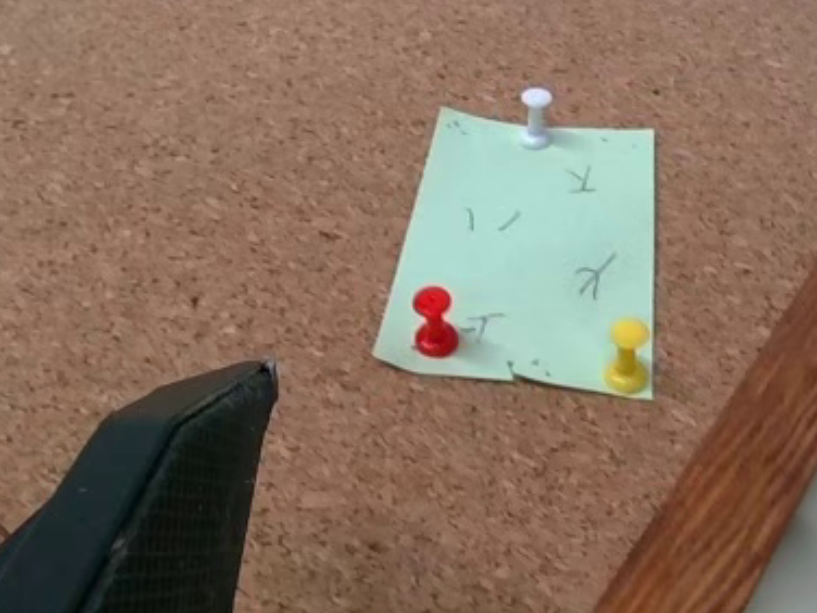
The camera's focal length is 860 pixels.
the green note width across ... 5.1cm
